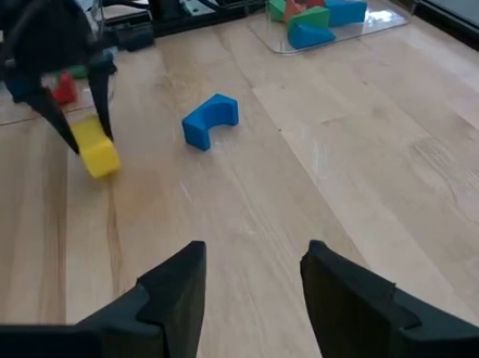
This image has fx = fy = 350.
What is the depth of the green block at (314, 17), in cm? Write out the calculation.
Actual size ≈ 5.6 cm
Opposite edges: (291, 17), (328, 17)
Size in the image = 328 - 291 = 37 px
Distance = focal length * actual size / size in the image = 350 * 5.6 / 37 = 53.0 cm
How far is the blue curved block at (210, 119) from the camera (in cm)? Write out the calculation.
Actual size ≈ 6.8 cm
Opposite edges: (187, 141), (233, 100)
Size in the image = sqrt((233 - 187)^2 + (141 - 100)^2) = 62 px
Distance = focal length * actual size / size in the image = 350 * 6.8 / 62 = 38.4 cm
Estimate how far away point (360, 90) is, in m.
0.426
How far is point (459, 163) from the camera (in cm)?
33.2
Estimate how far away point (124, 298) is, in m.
0.067
